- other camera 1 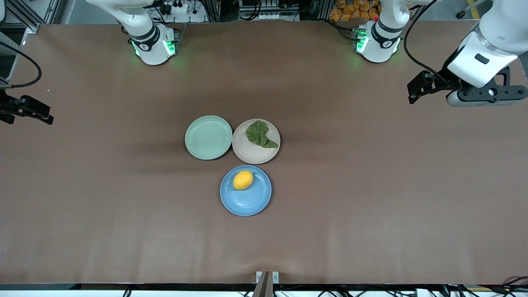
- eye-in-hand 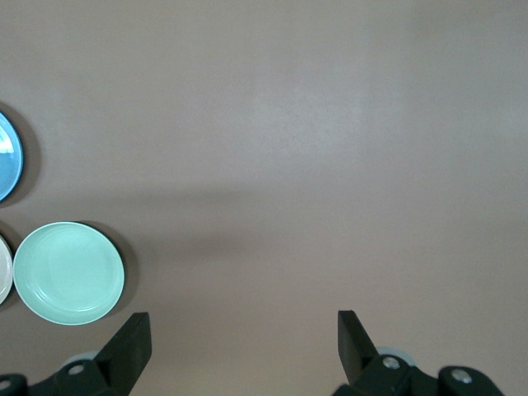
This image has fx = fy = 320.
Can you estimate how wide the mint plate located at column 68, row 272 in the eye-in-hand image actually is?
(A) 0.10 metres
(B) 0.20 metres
(B)
